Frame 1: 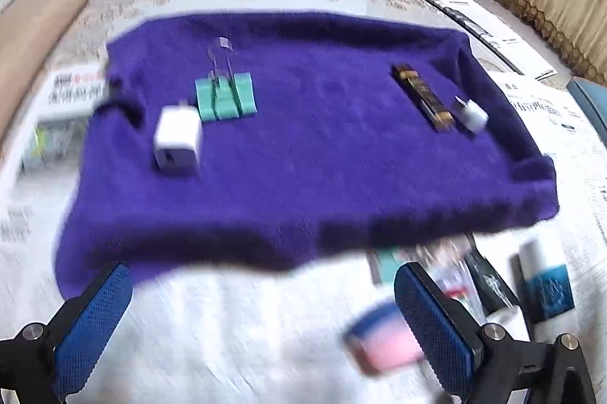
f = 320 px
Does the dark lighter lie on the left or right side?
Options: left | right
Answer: right
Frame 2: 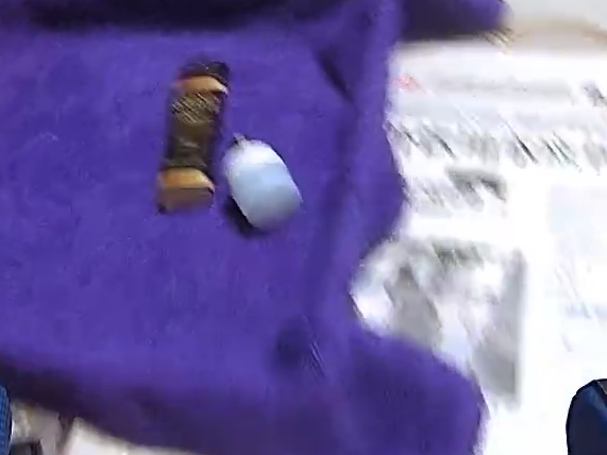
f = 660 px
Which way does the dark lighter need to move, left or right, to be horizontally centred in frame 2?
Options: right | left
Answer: right
